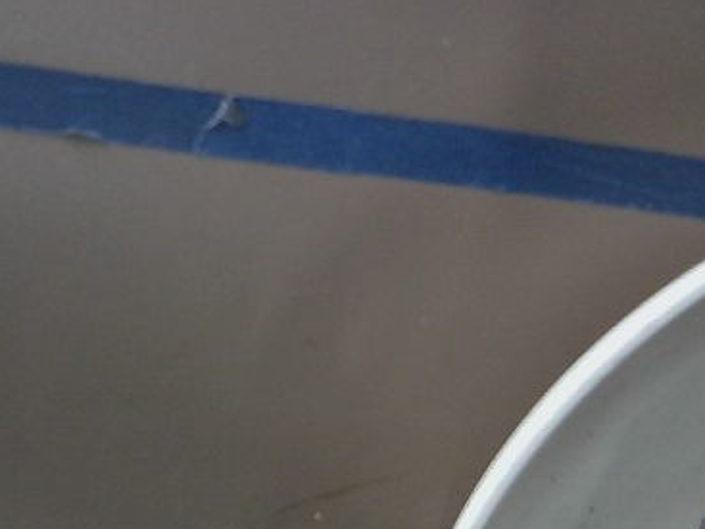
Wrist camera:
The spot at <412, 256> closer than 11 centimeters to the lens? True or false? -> False.
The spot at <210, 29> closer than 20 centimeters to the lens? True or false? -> True.
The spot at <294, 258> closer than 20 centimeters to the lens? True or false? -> True.
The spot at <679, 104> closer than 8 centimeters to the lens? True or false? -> False.
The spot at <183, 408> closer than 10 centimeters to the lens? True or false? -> False.
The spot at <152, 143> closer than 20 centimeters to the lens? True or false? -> True.
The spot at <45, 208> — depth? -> Measured from the camera, the spot at <45, 208> is 13.9 centimeters away.
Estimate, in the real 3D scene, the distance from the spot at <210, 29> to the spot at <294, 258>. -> Taking depth into account, the spot at <210, 29> and the spot at <294, 258> are 3.7 centimeters apart.
